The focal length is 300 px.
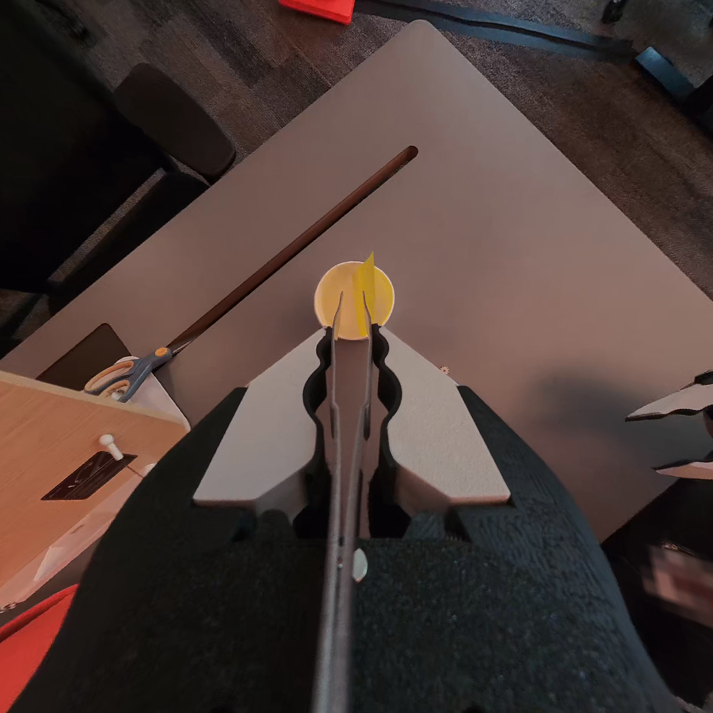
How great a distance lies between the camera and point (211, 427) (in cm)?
8.0

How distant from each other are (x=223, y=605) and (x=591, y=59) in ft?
6.107

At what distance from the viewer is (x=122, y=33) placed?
4.279 feet

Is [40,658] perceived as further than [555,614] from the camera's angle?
Yes

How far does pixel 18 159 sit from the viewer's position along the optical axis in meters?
0.533

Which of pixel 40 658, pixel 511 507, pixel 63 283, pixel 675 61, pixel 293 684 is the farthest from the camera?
pixel 675 61

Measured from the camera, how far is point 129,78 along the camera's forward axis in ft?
1.627

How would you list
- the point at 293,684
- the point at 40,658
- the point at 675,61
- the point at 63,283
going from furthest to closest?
1. the point at 675,61
2. the point at 63,283
3. the point at 40,658
4. the point at 293,684

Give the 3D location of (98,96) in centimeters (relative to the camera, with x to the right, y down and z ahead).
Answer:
(-47.5, -47.9, 55.1)

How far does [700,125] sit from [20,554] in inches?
81.37

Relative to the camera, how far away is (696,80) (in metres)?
1.118

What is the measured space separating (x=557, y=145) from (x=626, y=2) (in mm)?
537

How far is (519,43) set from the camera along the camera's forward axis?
1.175 meters

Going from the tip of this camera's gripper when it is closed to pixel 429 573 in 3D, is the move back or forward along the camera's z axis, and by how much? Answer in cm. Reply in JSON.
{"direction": "back", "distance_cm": 10.4}

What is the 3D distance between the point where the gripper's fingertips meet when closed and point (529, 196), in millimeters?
444

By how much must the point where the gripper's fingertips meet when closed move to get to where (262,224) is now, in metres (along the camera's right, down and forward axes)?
(-0.146, -0.190, 0.312)

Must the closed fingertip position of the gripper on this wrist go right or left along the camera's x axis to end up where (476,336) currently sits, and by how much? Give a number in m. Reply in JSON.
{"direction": "right", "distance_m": 0.172}

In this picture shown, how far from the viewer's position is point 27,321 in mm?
1160

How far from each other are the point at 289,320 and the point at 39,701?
1.398ft

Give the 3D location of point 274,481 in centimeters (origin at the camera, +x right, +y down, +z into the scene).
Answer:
(-1.8, 2.8, 6.6)

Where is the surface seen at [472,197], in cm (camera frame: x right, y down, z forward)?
(17.4, -23.8, 44.7)

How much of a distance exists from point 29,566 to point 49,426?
220 mm

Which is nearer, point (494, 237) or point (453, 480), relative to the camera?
point (453, 480)

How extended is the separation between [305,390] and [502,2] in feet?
6.219

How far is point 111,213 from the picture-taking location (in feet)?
2.333

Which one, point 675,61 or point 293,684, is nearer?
point 293,684

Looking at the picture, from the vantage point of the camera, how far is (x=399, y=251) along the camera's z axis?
44.8cm
